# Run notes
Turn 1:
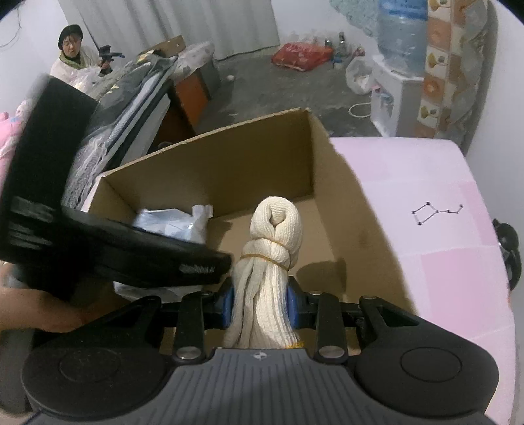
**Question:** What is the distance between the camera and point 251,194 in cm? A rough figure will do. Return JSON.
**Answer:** {"estimate_cm": 26}

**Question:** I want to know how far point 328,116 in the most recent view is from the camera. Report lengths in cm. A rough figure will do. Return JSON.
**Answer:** {"estimate_cm": 113}

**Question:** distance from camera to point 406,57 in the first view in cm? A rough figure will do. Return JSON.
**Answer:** {"estimate_cm": 58}

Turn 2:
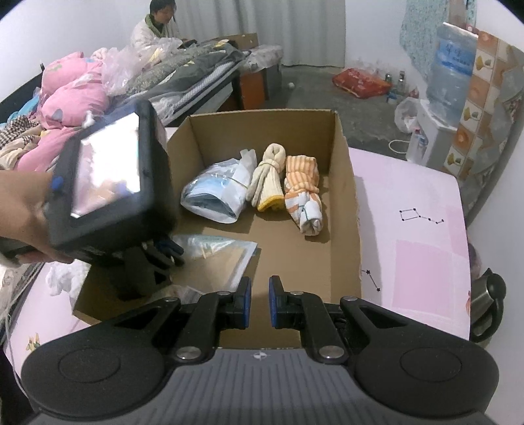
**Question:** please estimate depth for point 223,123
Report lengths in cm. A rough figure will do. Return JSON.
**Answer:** {"estimate_cm": 33}

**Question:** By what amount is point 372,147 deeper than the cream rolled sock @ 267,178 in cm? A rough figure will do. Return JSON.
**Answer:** {"estimate_cm": 87}

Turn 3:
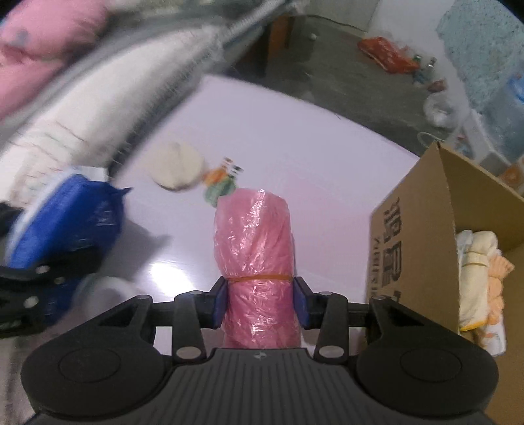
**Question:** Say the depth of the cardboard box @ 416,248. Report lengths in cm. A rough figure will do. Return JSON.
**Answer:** {"estimate_cm": 14}

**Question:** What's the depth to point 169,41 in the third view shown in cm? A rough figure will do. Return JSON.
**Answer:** {"estimate_cm": 26}

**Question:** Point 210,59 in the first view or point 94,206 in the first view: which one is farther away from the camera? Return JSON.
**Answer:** {"estimate": "point 210,59 in the first view"}

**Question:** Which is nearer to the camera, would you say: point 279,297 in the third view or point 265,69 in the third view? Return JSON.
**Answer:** {"estimate": "point 279,297 in the third view"}

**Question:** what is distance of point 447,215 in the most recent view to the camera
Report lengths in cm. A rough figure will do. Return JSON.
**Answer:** {"estimate_cm": 11}

